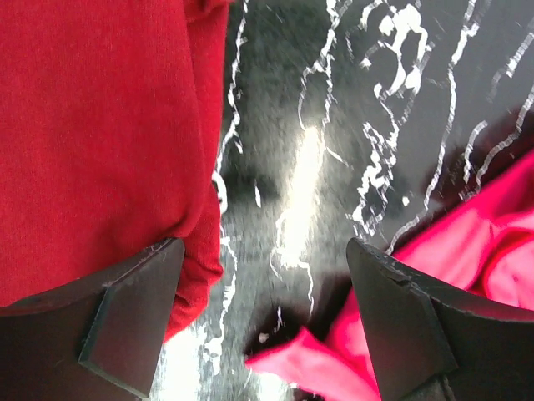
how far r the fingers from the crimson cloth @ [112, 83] 9.0 centimetres
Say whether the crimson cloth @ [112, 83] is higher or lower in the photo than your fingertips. higher
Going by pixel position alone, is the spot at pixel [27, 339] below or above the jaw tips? below
